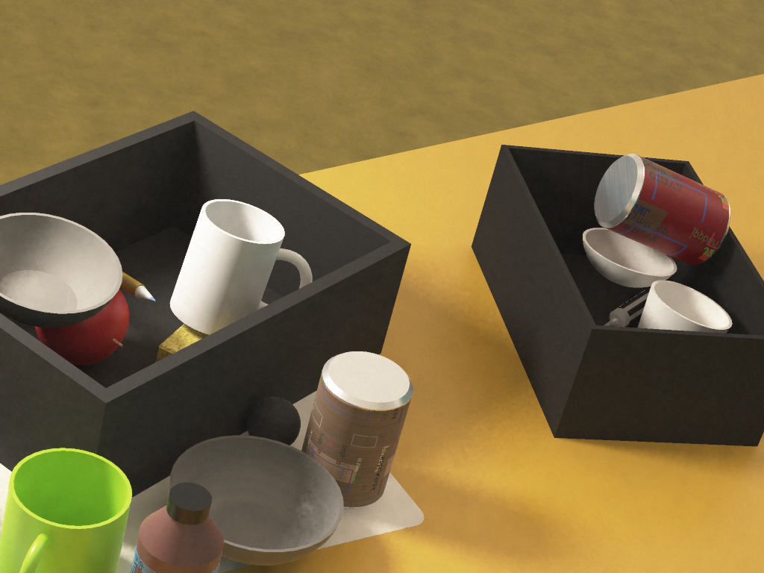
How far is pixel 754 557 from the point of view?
1.660 m

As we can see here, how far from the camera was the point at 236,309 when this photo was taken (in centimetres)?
165.0

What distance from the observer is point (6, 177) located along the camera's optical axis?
3091 millimetres

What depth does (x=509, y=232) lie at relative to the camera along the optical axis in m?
1.873

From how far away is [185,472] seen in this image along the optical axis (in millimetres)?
1542

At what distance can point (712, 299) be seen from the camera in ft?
6.193

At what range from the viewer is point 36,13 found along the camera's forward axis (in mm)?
3565

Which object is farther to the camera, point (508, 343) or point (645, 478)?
point (508, 343)

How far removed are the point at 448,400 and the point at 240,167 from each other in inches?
11.25

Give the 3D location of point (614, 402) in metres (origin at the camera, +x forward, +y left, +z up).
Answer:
(1.727, -0.204, -0.102)

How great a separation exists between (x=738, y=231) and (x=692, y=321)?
383 mm

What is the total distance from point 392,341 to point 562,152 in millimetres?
274

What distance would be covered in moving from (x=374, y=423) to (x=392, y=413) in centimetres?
1.6

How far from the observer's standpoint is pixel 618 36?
405.4cm

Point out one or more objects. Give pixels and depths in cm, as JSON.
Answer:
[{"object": "mug", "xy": [230, 265], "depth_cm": 162.7}, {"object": "bowl", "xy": [263, 497], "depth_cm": 157.3}]

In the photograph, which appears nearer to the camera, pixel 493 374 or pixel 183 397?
pixel 183 397

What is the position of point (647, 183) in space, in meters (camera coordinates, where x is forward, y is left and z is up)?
(1.805, -0.243, 0.094)

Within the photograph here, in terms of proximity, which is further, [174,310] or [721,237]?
[721,237]
